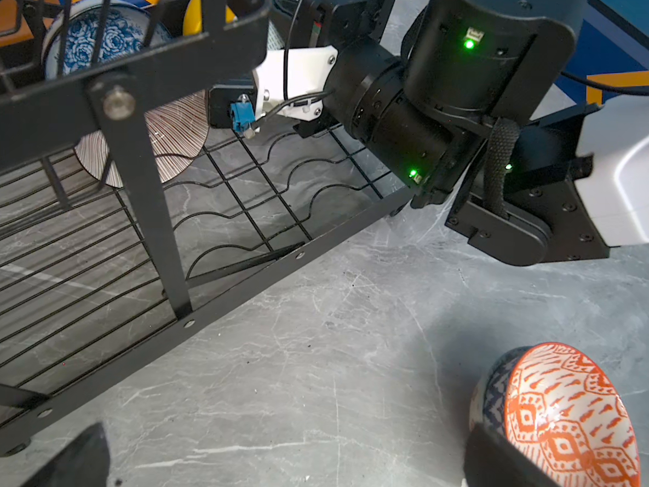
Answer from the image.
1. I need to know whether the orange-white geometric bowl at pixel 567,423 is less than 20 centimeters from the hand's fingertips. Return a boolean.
false
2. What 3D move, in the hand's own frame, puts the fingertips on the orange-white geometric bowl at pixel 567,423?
right by 22.7 centimeters, then down by 17.2 centimeters, then forward by 13.7 centimeters
